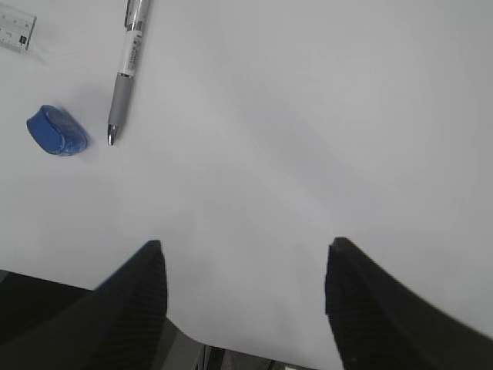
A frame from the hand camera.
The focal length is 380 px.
For a straight-on approach to the pen at (126, 69), shift the end effector 85 mm left and 24 mm up.
Seen from the wrist camera, the blue sharpener at (56, 131) is offset from the fingertips by 129 mm left.
In the gripper's forward direction, the gap from the tips to the pen at (126, 69) measures 196 mm.
